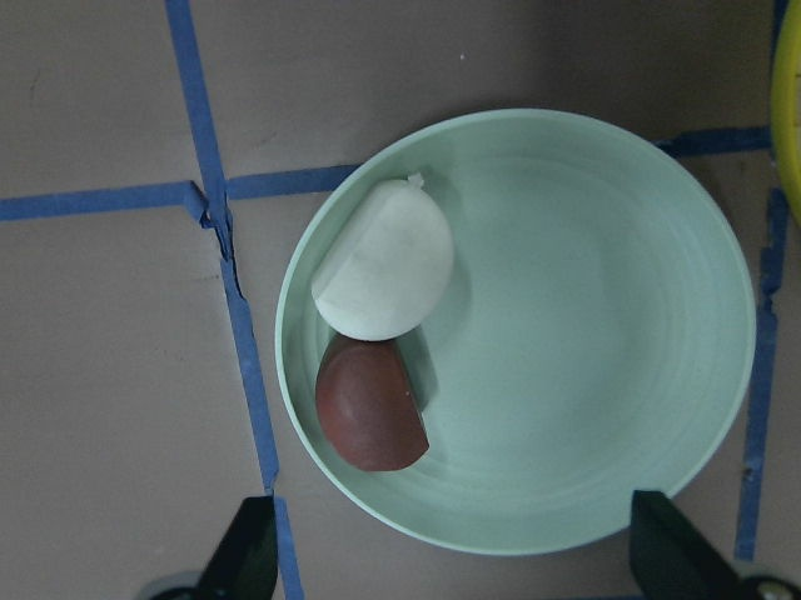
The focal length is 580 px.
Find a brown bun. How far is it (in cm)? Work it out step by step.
Pixel: (369, 406)
Opposite edges: (318, 418), (410, 389)
Size in pixels = √((410 − 318)² + (418 − 389)²) = 96 px
Physical size ≈ 4.0 cm
Depth = focal length × physical size / size in pixels = 580 × 4.0 / 96 = 24.2 cm
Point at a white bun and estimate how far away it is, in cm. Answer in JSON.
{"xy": [383, 269], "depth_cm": 22.0}
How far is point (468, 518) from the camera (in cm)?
27.8
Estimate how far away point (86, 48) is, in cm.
24.1
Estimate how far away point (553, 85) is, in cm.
23.6
